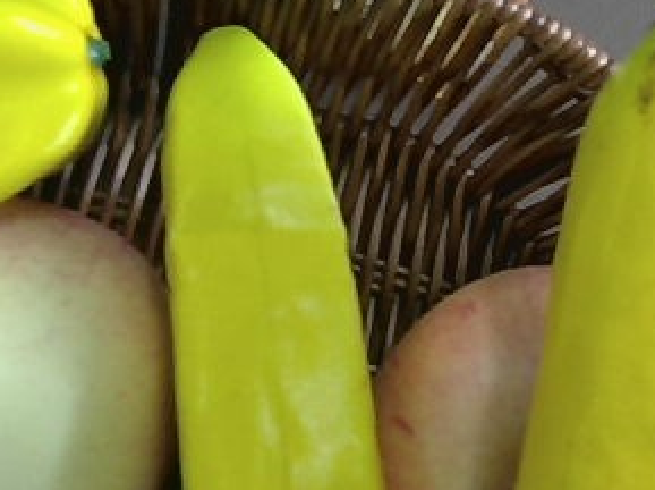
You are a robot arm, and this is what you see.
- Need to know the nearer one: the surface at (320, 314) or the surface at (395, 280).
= surface at (320, 314)
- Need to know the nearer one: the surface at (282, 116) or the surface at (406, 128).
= surface at (282, 116)
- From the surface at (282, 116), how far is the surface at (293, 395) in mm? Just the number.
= 54
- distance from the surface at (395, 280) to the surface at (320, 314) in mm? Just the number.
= 71
